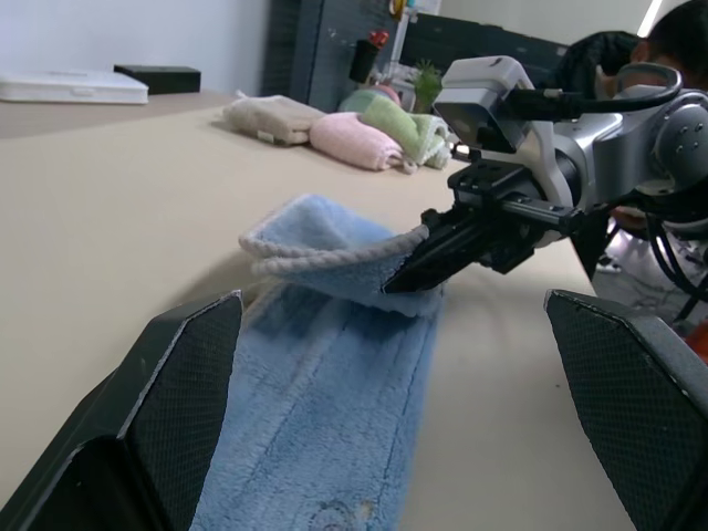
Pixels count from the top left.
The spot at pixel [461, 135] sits 25.2 cm from the camera.
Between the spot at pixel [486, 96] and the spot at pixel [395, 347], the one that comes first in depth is the spot at pixel [486, 96].
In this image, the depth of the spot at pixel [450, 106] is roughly 23.1 cm.
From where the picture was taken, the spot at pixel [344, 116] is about 64.9 cm away.
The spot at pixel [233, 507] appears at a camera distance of 14.4 cm.
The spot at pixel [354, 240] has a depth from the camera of 28.4 cm.
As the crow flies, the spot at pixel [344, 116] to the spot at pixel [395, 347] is 48.5 cm.
